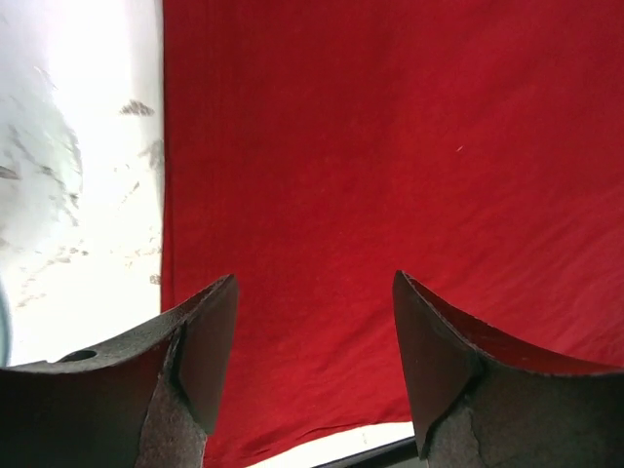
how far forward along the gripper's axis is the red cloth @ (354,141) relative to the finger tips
About 3.9 inches.

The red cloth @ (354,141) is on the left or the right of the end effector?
Right.

